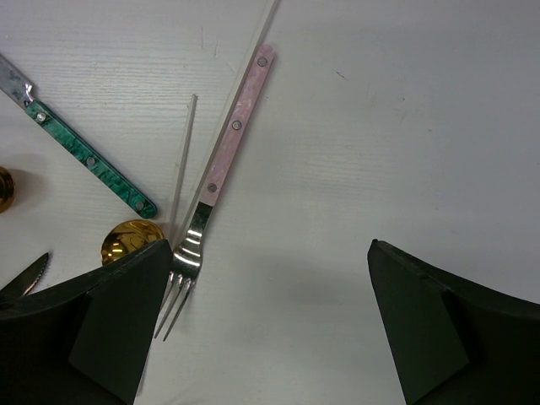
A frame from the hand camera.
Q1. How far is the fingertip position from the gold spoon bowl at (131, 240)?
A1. The gap is 10.7 centimeters.

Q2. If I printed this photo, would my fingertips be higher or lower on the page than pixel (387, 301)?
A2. In the photo, the fingertips appear higher than pixel (387, 301).

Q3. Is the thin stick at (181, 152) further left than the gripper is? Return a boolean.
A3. true

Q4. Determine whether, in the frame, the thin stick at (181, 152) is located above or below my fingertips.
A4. In the frame, the thin stick at (181, 152) is above the fingertips.

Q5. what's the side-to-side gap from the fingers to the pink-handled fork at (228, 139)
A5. Just about 2.8 centimeters to the left.

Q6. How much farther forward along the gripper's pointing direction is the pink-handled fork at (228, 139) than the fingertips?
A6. 10.3 centimeters more.

